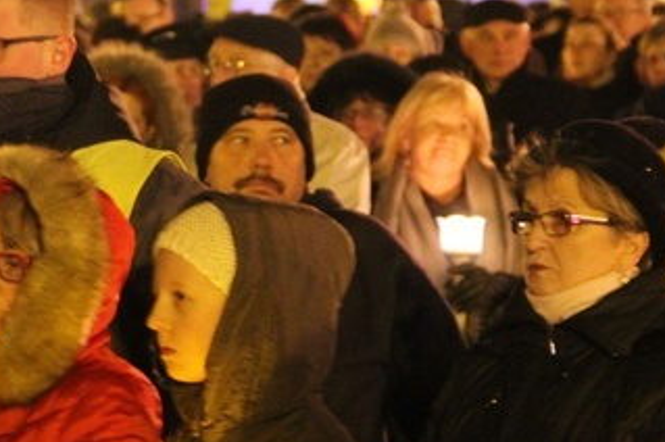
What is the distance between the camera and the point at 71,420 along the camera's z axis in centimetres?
705

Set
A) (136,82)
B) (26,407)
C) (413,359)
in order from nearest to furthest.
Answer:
(26,407) → (413,359) → (136,82)

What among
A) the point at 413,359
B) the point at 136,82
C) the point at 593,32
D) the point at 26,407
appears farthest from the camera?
the point at 593,32

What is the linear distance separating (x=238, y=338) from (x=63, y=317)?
35cm

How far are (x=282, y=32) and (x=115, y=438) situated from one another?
260 inches

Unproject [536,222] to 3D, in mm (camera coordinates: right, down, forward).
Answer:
(458, 2, 8120)

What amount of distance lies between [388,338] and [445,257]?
2592 mm

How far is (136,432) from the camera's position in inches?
280

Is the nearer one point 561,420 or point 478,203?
point 561,420

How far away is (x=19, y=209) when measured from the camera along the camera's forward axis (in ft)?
23.7

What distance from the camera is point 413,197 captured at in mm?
12462

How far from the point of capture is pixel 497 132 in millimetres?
16866

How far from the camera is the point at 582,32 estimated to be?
60.5ft

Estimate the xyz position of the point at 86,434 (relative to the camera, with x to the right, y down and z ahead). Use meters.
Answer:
(-0.48, 0.42, 7.02)

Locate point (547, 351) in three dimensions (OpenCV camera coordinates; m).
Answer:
(0.47, 0.29, 7.93)

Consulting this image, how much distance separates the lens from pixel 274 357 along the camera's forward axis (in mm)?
7117

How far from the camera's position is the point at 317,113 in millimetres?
13626

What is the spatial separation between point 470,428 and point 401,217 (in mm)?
4444

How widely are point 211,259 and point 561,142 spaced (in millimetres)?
1351

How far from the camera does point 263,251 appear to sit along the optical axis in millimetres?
7280

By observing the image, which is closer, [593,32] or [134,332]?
[134,332]

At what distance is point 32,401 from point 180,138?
16.2 feet

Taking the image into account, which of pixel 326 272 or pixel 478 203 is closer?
pixel 326 272
